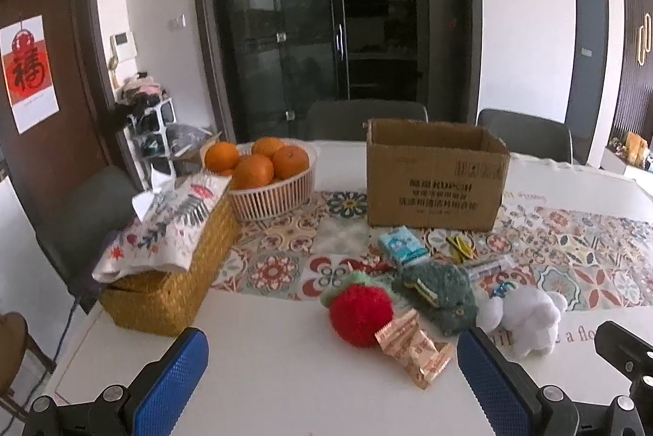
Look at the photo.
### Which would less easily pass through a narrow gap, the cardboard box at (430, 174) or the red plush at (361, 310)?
the cardboard box

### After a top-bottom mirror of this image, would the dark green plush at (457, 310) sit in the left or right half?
right

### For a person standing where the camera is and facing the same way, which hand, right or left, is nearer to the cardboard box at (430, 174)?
right

